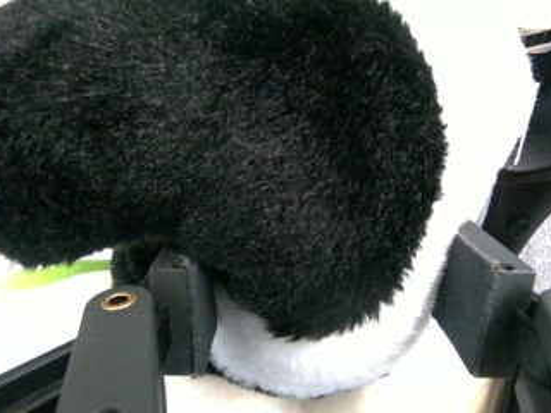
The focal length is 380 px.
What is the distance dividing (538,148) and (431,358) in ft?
0.719

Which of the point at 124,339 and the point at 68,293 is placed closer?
the point at 124,339

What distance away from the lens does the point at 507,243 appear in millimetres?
462

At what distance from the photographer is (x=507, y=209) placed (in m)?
0.416

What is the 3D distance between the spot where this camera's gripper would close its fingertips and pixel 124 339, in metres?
0.068

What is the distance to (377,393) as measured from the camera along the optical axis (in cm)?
22.6

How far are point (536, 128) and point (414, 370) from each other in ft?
0.858

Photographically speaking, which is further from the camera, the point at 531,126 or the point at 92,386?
the point at 531,126

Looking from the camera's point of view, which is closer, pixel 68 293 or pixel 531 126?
pixel 68 293

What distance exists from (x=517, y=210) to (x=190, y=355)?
44.7 centimetres

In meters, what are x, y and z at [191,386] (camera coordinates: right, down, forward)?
(-0.049, 0.107, 0.223)

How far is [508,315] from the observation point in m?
0.067

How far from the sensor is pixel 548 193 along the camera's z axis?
0.381 meters

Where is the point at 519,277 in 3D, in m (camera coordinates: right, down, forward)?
(0.045, 0.013, 0.067)

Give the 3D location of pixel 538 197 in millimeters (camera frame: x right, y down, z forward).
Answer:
(281, -10, 387)

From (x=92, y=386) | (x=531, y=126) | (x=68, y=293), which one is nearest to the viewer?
(x=92, y=386)

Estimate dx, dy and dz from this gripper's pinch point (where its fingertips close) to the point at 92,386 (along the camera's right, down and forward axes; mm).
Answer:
(-37, 16, -64)

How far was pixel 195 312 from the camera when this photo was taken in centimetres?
7.4

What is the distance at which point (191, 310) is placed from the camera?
74 millimetres

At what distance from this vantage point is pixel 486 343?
68 millimetres

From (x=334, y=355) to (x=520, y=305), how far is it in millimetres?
42

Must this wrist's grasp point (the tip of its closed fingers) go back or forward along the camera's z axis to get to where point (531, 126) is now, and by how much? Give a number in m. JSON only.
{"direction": "forward", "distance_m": 0.230}

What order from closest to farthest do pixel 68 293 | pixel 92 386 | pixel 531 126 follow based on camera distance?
pixel 92 386 → pixel 68 293 → pixel 531 126

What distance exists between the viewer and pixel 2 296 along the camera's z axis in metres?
0.250

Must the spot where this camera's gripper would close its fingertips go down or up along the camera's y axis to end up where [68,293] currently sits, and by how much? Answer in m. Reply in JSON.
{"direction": "down", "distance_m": 0.051}

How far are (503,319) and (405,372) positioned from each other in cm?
19.2

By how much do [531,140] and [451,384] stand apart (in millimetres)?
235
